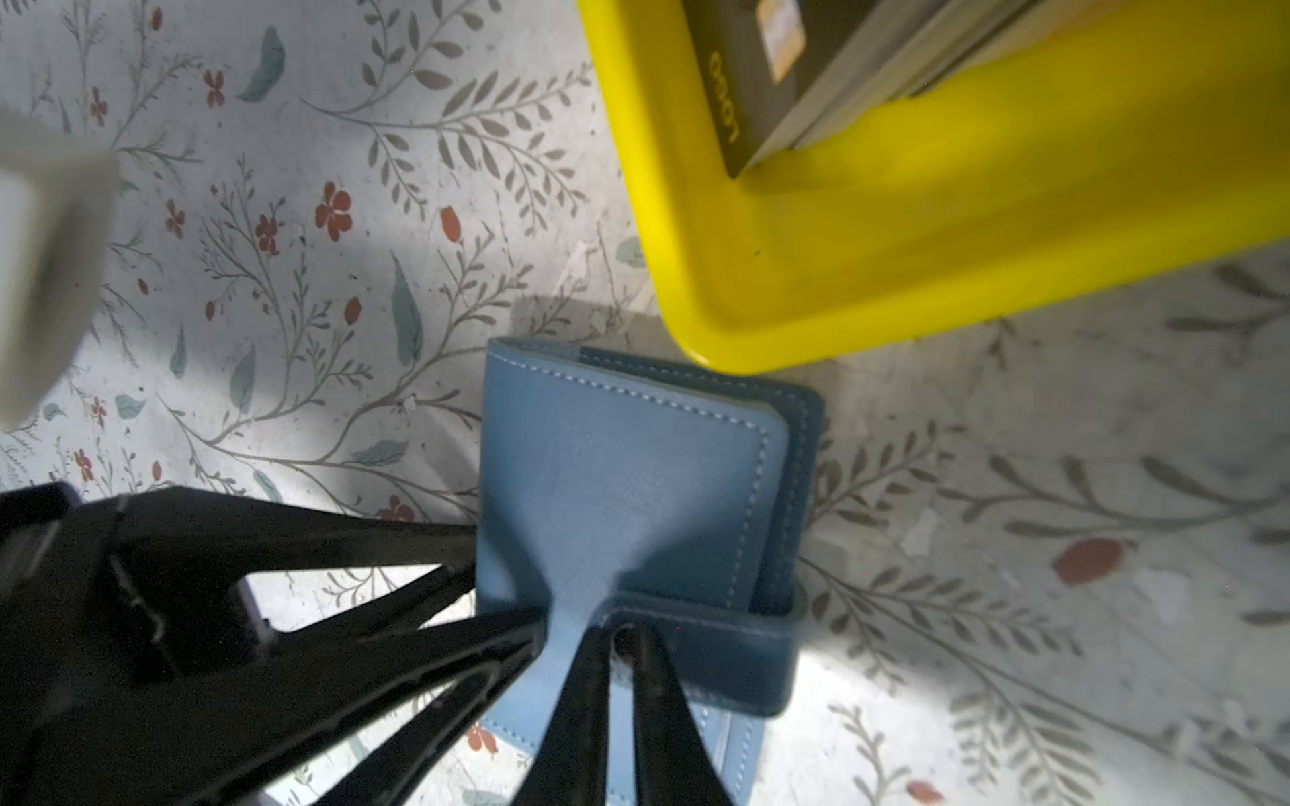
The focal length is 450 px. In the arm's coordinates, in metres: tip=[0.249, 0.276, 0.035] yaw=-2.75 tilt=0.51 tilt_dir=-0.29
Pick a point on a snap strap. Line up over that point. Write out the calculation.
Snap strap: at (732, 641)
Where the gripper would land: (628, 653)
Offset right in the image ≈ 0.021 m
Offset up in the image ≈ 0.006 m
Image right, in the arm's axes = (cos(yaw), sin(yaw)) = (cos(-2.75), sin(-2.75)) = (-0.924, -0.382)
Image up, in the arm's axes = (-sin(yaw), cos(yaw)) = (0.382, -0.924)
Move = offset right × image right + offset up × image up = 0.021 × (-0.924, -0.382) + 0.006 × (0.382, -0.924) = (-0.017, -0.014) m
Target = tip + move = (0.249, 0.276) + (-0.017, -0.014) = (0.232, 0.262) m
Length of the move = √((-0.017)² + (-0.014)²) = 0.022 m
Lined up before the move (within 0.02 m)? 0.022 ≥ 0.02, so no
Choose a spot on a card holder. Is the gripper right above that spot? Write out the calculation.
Card holder: at (629, 488)
Where the gripper would land: (628, 653)
Offset right in the image ≈ -0.002 m
Offset up in the image ≈ 0.031 m
Image right, in the arm's axes = (cos(yaw), sin(yaw)) = (cos(-2.75), sin(-2.75)) = (-0.924, -0.382)
Image up, in the arm's axes = (-sin(yaw), cos(yaw)) = (0.382, -0.924)
Move = offset right × image right + offset up × image up = -0.002 × (-0.924, -0.382) + 0.031 × (0.382, -0.924) = (0.014, -0.028) m
Target = tip + move = (0.249, 0.276) + (0.014, -0.028) = (0.263, 0.248) m
Length of the move = √(0.014² + (-0.028)²) = 0.031 m
Lined up (within 0.02 m)? 0.031 ≥ 0.02, so no
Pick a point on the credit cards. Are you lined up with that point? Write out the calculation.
Credit cards: at (750, 76)
Where the gripper would land: (628, 653)
Offset right in the image ≈ 0.020 m
Offset up in the image ≈ 0.101 m
Image right, in the arm's axes = (cos(yaw), sin(yaw)) = (cos(-2.75), sin(-2.75)) = (-0.924, -0.382)
Image up, in the arm's axes = (-sin(yaw), cos(yaw)) = (0.382, -0.924)
Move = offset right × image right + offset up × image up = 0.020 × (-0.924, -0.382) + 0.101 × (0.382, -0.924) = (0.020, -0.101) m
Target = tip + move = (0.249, 0.276) + (0.020, -0.101) = (0.269, 0.175) m
Length of the move = √(0.020² + (-0.101)²) = 0.103 m
Lined up (within 0.02 m)? 0.103 ≥ 0.02, so no
